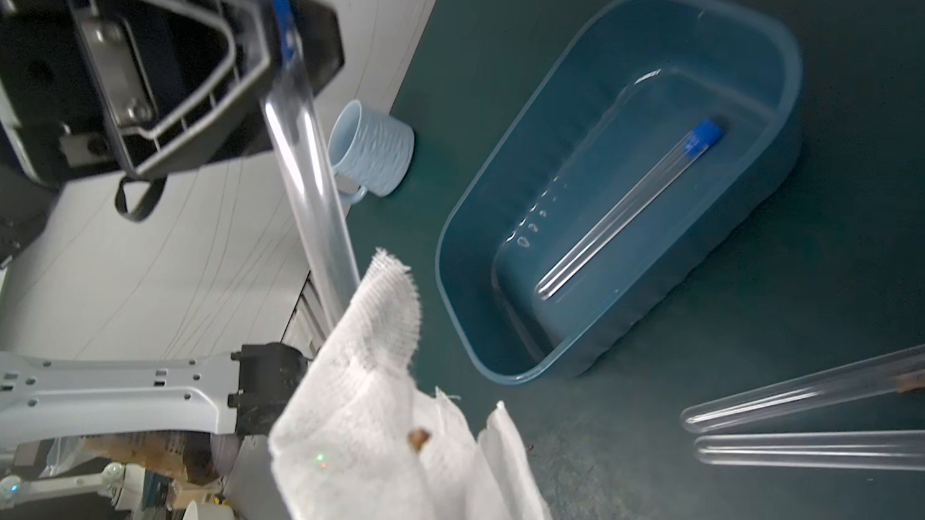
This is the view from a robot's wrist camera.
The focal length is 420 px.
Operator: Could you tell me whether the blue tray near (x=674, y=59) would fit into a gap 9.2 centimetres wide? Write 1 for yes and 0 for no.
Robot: 0
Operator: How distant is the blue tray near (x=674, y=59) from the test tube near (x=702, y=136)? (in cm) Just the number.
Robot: 6.7
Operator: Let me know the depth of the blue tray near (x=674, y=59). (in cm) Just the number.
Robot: 30.0
